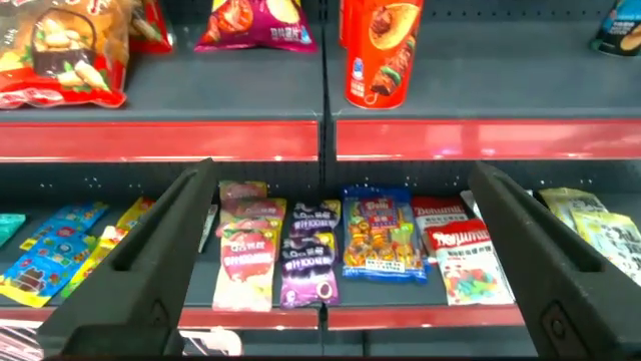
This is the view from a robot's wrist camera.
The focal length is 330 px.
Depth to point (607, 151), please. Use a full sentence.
From where the picture was taken, point (607, 151) is about 32.9 cm away.
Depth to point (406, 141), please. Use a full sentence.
From where the picture was taken, point (406, 141) is about 32.4 cm away.
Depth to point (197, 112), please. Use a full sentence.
From where the picture was taken, point (197, 112) is about 32.6 cm away.
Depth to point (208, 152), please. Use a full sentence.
From where the picture was taken, point (208, 152) is about 32.9 cm away.
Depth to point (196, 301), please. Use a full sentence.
From where the picture was taken, point (196, 301) is about 62.6 cm away.
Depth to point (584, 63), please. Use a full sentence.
From where the picture was taken, point (584, 63) is about 42.0 cm away.
